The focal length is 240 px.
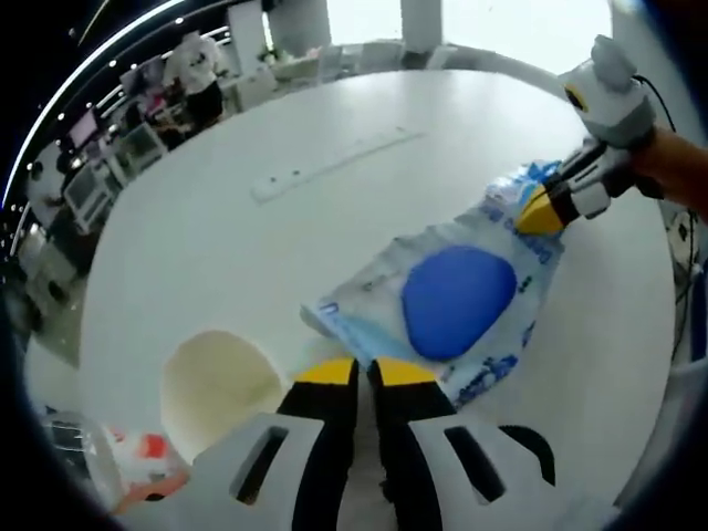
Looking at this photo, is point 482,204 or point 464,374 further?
point 482,204

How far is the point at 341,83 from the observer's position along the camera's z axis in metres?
0.666

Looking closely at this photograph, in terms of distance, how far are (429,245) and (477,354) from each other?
0.094 m

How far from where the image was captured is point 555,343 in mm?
138

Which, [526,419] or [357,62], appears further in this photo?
[357,62]

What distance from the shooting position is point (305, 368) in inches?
5.91

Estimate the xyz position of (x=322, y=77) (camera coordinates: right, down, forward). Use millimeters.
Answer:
(-409, -1817, 1799)

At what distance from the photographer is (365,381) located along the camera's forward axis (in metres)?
0.145

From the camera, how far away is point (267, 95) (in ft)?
6.999

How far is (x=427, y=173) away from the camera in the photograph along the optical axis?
276 mm

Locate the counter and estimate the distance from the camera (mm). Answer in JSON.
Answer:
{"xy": [365, 211], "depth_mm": 239}

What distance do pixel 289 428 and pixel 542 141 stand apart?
0.609 meters

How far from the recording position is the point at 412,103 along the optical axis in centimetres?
46.5

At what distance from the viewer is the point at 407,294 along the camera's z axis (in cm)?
16.0

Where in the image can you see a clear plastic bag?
(443, 299)

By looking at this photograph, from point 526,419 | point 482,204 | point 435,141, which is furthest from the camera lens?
point 435,141

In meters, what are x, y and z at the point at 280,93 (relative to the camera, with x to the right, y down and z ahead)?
(-1.021, -2.050, 2.222)

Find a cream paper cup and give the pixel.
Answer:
(217, 387)

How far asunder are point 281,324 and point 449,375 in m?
0.129

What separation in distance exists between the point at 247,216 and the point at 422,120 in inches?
14.30

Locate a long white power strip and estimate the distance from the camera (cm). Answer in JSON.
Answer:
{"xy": [333, 163], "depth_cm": 30.4}
